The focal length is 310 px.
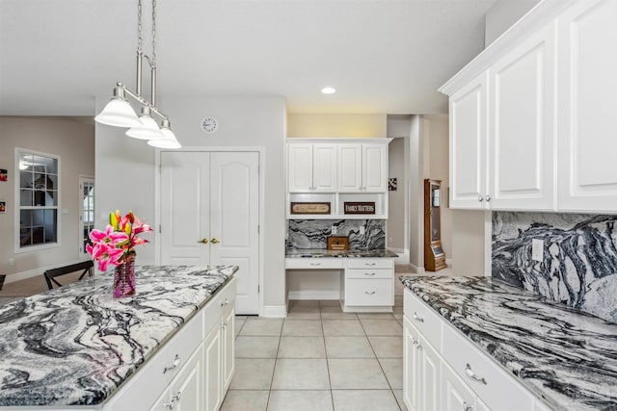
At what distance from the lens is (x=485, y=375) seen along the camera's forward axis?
113 cm

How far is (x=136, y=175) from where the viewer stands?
4.03 m

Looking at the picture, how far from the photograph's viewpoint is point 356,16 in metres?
2.33

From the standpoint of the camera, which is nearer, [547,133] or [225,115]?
[547,133]

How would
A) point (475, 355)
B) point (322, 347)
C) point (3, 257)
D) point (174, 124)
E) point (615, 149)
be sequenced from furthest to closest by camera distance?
point (3, 257) → point (174, 124) → point (322, 347) → point (475, 355) → point (615, 149)

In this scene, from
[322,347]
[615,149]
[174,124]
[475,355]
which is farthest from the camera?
[174,124]

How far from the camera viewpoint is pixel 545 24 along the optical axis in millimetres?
1300

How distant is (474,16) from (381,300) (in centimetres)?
319

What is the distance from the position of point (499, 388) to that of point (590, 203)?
2.33ft

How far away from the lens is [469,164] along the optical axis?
1.88 meters

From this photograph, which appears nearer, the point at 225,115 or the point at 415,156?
the point at 225,115

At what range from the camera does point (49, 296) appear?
1673mm

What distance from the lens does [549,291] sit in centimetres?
168

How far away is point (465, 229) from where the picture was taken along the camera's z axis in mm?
3215

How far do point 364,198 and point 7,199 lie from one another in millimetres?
6166

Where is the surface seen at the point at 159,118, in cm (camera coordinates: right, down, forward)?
(-192, -112, 403)

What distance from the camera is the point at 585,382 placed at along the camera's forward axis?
87cm

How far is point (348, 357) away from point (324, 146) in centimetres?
264

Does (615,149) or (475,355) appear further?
(475,355)

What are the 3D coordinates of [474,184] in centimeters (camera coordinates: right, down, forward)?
(97, -12, 183)

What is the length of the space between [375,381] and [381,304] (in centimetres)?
161

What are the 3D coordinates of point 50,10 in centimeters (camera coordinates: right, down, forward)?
(-188, -143, 229)

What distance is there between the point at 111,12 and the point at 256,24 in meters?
1.06
